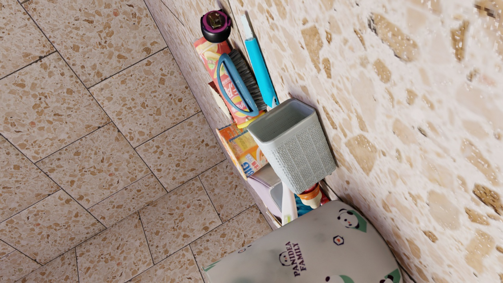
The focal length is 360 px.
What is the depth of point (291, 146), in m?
0.511
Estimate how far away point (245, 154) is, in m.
0.849
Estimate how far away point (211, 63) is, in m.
0.764
